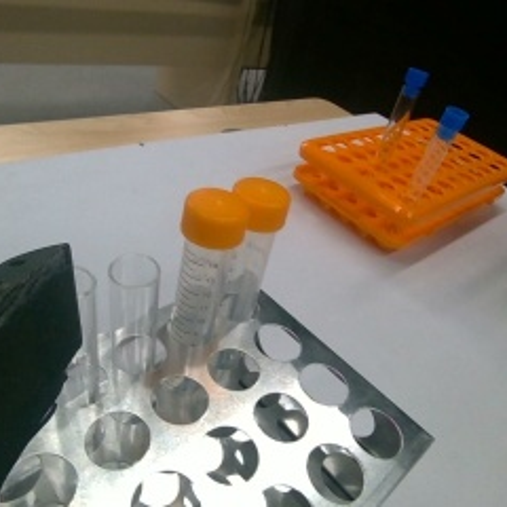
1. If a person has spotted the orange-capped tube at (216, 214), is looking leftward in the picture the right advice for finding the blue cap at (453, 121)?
no
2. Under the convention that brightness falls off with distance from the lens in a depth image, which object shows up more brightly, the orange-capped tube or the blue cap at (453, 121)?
the orange-capped tube
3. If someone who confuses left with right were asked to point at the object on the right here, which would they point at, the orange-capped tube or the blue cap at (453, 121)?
the orange-capped tube
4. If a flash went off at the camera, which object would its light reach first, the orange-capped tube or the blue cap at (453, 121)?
the orange-capped tube
